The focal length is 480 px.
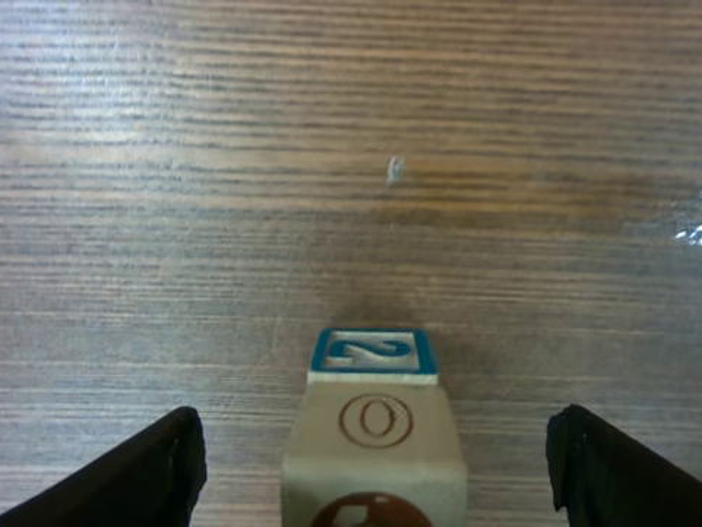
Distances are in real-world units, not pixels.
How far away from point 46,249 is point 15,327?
0.025 meters

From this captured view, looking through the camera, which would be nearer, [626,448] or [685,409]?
[626,448]

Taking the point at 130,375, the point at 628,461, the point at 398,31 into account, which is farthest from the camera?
the point at 130,375

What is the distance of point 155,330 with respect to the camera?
0.137 m

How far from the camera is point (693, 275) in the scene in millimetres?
123

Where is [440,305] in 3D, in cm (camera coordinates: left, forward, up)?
(-2.5, 13.0, -1.2)

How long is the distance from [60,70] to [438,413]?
0.123 m

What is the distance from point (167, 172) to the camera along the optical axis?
12.8 centimetres

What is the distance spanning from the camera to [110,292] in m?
0.136

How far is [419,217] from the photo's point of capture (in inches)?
4.93

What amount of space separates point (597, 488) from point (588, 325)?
60mm

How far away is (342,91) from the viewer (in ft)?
0.394

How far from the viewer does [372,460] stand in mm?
76

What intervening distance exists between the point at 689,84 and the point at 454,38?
6.1 centimetres

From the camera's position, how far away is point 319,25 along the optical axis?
117 millimetres

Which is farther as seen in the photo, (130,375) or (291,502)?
(130,375)

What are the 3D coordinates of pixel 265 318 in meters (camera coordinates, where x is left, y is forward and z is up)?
(0.024, 0.134, -0.015)
